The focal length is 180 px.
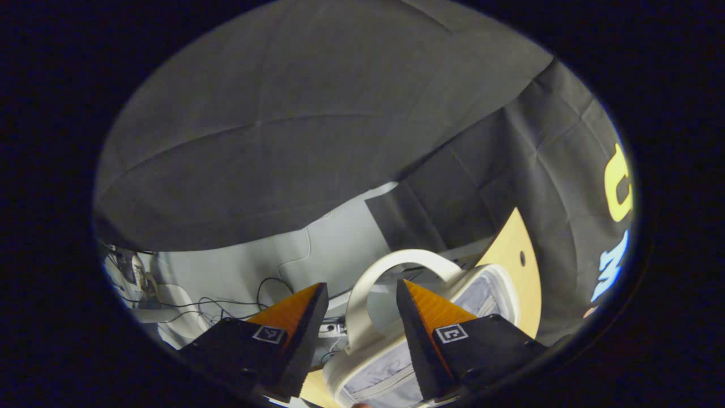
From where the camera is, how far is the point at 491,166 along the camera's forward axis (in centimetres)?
69.7

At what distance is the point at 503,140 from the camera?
0.603 metres

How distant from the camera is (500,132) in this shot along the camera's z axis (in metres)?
0.601

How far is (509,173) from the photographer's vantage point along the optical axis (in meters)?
0.625

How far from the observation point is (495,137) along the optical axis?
634mm

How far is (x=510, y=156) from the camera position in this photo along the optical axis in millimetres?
599
